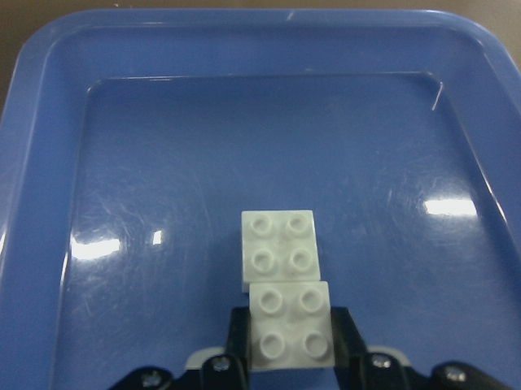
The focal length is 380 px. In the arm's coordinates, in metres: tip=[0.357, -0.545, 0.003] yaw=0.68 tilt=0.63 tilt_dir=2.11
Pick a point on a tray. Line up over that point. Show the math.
Tray: pixel (156, 123)
Going straight down, the gripper lands at: (290, 333)
Gap right in the picture ≈ -0.069 m
Gap up in the picture ≈ 0.110 m
Picture right, in the arm's axes = (cos(yaw), sin(yaw)) = (cos(0.68), sin(0.68)) = (0.778, 0.629)
Picture up, in the arm's axes = (-sin(yaw), cos(yaw)) = (-0.629, 0.778)
Move = gap right · picture right + gap up · picture up = -0.069 · (0.778, 0.629) + 0.110 · (-0.629, 0.778) = (-0.123, 0.042) m
Target = tip + move = (0.357, -0.545) + (-0.123, 0.042) = (0.234, -0.503) m
Distance to move = √((-0.123)² + 0.042²) = 0.130 m
Lined up to begin with (within 0.02 m)? 0.130 ≥ 0.02, so no
